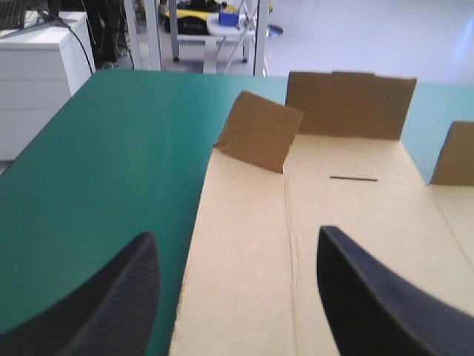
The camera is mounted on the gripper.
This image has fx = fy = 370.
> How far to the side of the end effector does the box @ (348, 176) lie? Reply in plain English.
Lining my fingers up with the box @ (348, 176) takes a sideways move of 6.0 inches right.
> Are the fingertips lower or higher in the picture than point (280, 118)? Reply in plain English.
In the picture, the fingertips appear lower than point (280, 118).
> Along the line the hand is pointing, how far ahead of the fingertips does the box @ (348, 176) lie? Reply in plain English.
The along-axis distance from the fingertips to the box @ (348, 176) works out to 13.4 inches.
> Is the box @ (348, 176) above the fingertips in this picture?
Yes.
